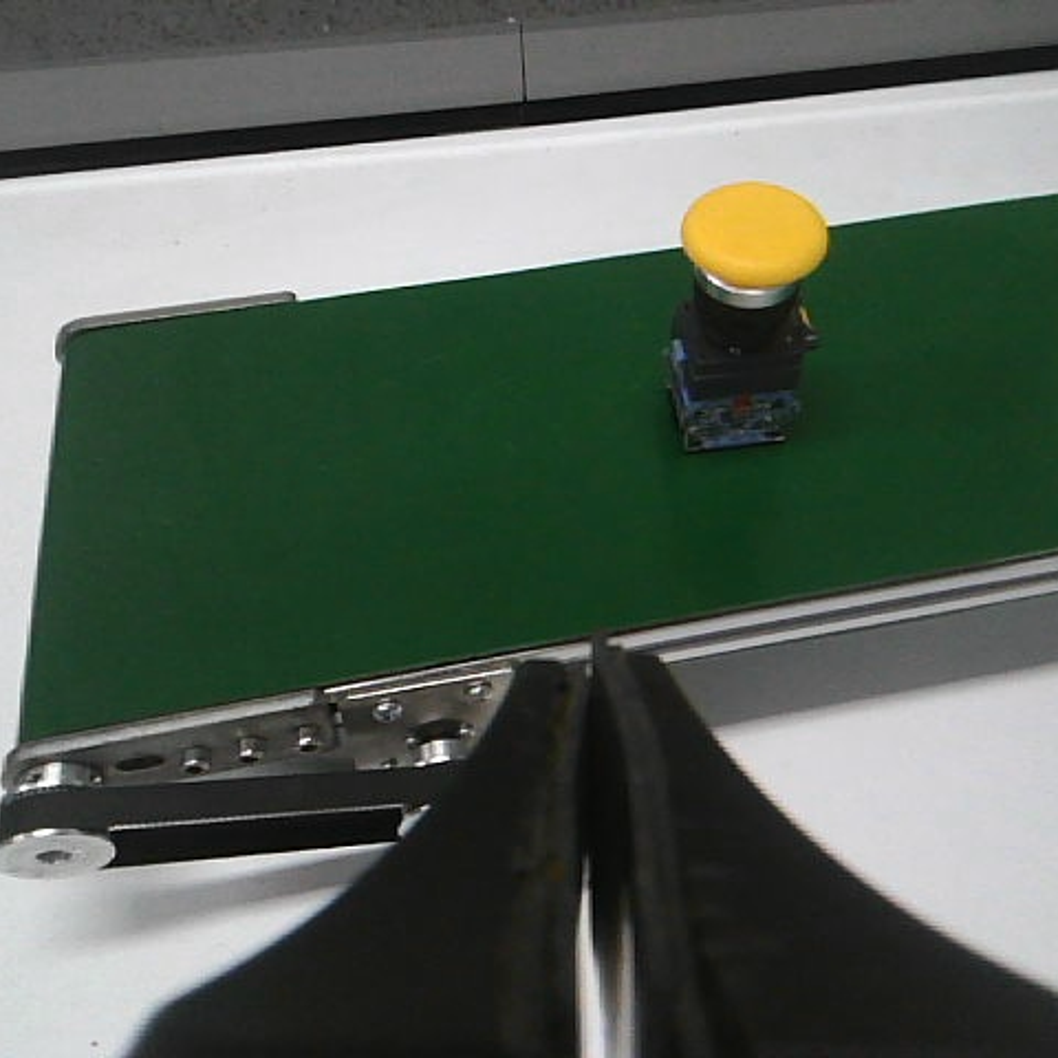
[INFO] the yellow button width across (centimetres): 4
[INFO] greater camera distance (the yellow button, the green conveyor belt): green conveyor belt
